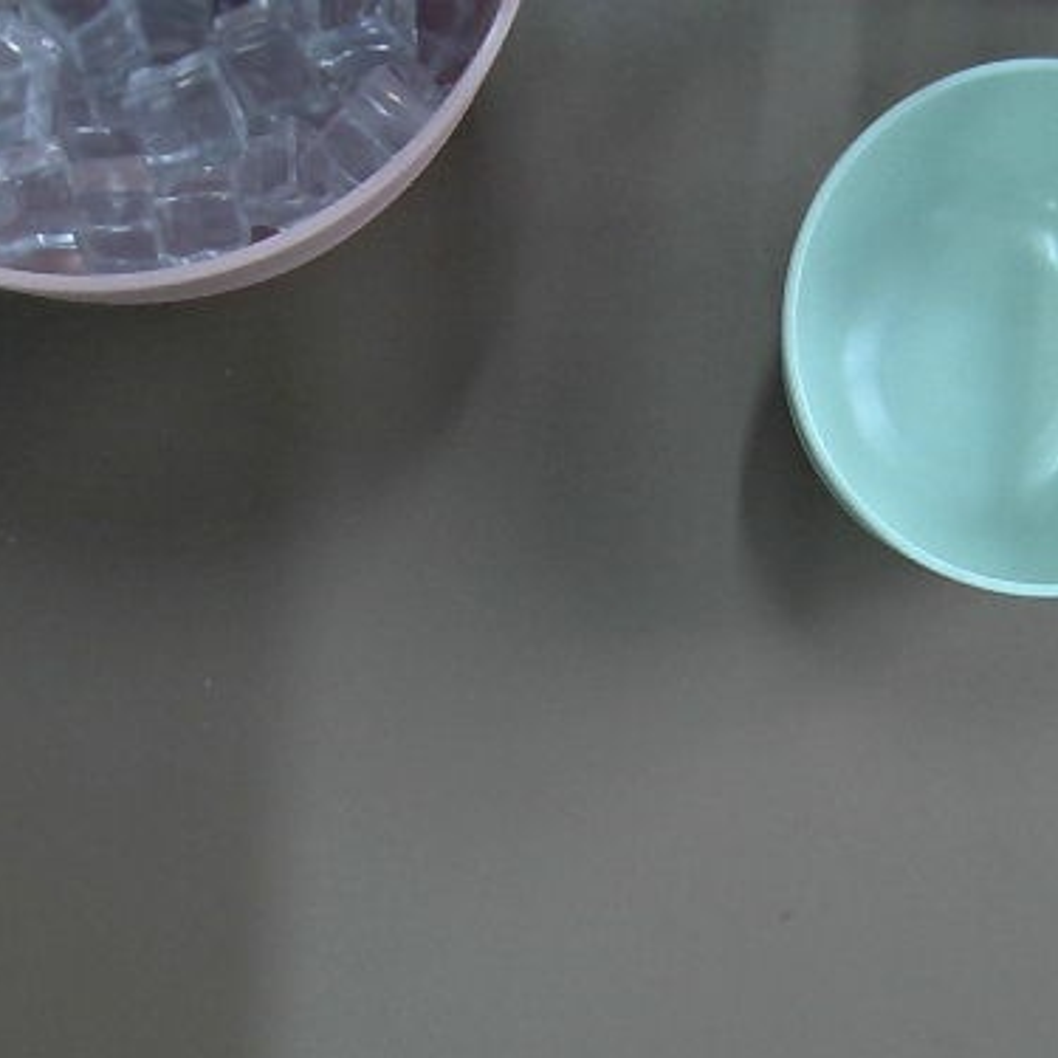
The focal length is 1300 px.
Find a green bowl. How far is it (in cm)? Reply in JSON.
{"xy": [1045, 297], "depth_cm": 37.5}
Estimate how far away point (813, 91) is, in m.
0.379
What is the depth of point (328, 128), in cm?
30.7
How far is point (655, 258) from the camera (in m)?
0.376
